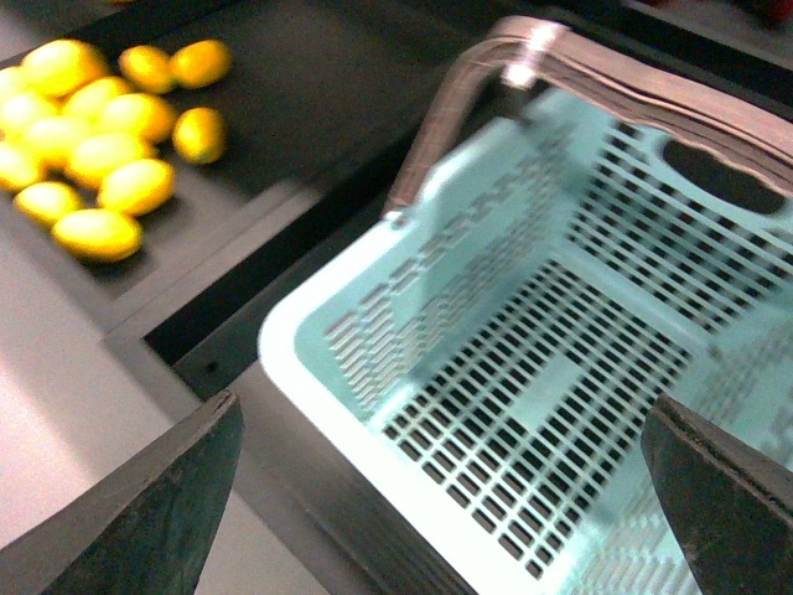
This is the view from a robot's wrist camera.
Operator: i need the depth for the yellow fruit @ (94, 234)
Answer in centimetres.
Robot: 48.4 centimetres
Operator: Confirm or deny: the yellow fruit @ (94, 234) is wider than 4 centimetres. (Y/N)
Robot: Y
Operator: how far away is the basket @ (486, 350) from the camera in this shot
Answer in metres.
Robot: 0.458 metres
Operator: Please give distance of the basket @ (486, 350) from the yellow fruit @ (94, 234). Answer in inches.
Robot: 15.6 inches
